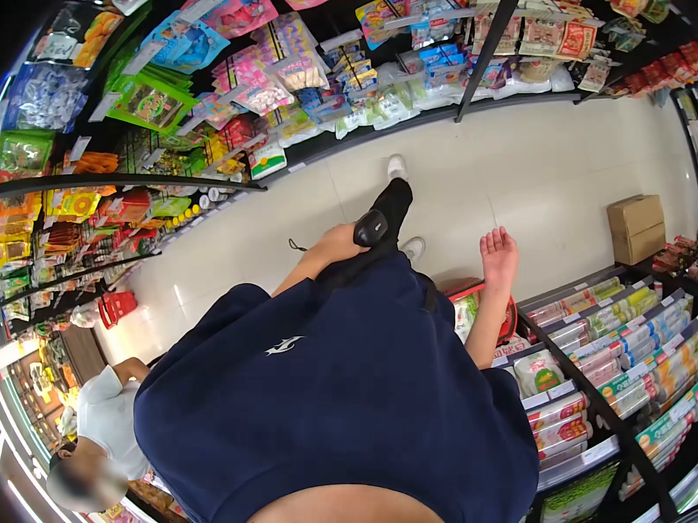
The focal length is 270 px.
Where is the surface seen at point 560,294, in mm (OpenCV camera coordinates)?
(1170, 167, 1149)

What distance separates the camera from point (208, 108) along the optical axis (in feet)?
2.38

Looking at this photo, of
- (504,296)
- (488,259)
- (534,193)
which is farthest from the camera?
(534,193)

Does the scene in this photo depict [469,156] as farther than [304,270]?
Yes

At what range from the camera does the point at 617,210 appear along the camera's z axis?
0.93 metres

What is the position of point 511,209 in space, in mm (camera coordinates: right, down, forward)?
(867, -294, 1238)

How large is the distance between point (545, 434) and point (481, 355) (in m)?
0.53

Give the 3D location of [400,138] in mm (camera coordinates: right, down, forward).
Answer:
(269, -671, 1338)

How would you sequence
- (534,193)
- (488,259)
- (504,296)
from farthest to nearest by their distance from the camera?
1. (534,193)
2. (488,259)
3. (504,296)

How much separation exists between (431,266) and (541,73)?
4.002 ft

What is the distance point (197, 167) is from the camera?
1113mm

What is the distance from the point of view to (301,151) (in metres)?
1.36

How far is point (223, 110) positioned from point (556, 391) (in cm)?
148.1

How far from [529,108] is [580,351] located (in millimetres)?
1241

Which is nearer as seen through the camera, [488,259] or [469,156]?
[488,259]

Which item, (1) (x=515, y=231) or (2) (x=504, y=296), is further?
(1) (x=515, y=231)

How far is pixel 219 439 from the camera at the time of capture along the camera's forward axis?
13.7 centimetres

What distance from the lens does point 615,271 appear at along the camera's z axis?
1045 mm

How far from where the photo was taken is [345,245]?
0.57 metres

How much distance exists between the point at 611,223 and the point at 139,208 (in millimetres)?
2666

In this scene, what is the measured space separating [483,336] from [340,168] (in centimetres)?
122.9

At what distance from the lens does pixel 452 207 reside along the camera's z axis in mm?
1369

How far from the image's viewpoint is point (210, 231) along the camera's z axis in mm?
1694
